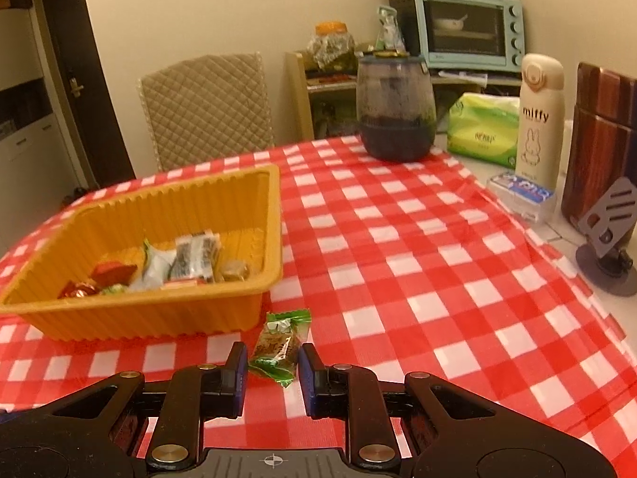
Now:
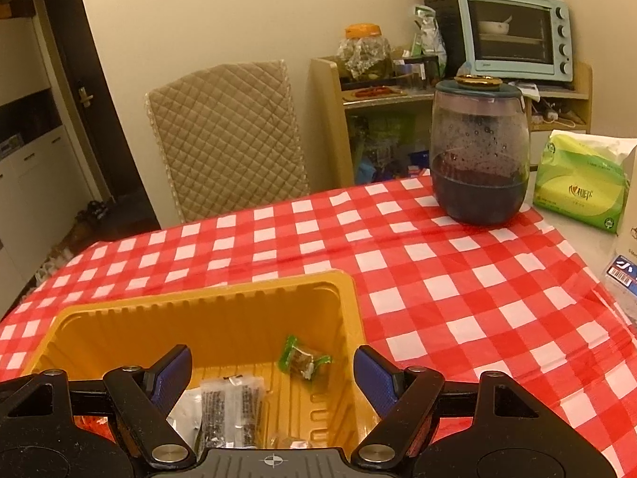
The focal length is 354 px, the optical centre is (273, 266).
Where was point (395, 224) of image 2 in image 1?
[328, 161]
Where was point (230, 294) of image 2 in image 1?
[201, 181]
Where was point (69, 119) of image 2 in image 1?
[60, 108]
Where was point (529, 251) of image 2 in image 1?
[431, 173]
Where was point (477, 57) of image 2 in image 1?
[430, 50]
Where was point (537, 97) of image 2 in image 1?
[484, 83]
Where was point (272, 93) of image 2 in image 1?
[248, 80]
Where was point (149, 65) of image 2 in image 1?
[141, 55]
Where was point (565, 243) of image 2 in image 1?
[464, 169]
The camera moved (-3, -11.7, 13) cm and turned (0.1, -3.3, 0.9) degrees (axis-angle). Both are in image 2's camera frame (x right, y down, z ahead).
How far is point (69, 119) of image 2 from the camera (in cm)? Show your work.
In image 1: (60, 108)
Lens distortion: too large to triangulate
Depth by eye ≈ 248.4 cm
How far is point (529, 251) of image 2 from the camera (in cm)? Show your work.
In image 1: (431, 173)
Lens distortion: too large to triangulate
Depth by eye ≈ 30.8 cm
